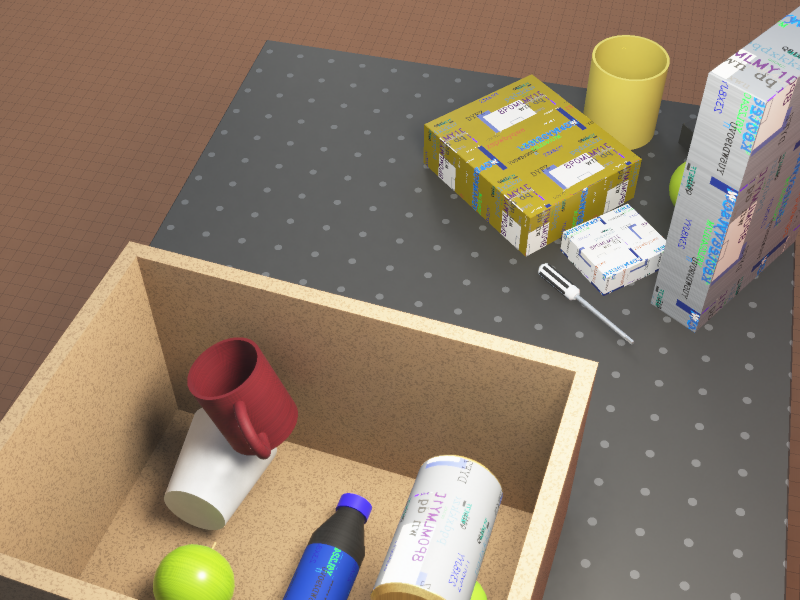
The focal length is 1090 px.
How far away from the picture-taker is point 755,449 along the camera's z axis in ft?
3.388

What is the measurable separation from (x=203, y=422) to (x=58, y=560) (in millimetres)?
165

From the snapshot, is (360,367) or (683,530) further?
(683,530)

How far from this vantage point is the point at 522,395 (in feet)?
2.830

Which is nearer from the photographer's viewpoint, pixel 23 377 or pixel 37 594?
pixel 37 594

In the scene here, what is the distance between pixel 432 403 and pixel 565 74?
1658 millimetres

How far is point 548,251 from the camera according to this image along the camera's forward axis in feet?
3.959

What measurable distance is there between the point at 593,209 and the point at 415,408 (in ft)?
1.347

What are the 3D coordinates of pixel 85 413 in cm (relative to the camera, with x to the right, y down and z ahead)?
(-25.6, 9.2, 88.4)

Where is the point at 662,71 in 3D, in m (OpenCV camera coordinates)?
(0.303, -0.263, 1.252)

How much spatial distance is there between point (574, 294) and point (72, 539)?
556 mm

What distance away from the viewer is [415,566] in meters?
0.735

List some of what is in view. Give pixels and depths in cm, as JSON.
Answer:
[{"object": "cup", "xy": [211, 476], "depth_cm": 93.0}]

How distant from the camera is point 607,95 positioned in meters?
1.268

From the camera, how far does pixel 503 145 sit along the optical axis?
4.047ft

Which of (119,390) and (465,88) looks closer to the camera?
(119,390)

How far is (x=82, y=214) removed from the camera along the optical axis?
213.7 cm

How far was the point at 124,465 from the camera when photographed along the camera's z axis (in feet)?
3.210
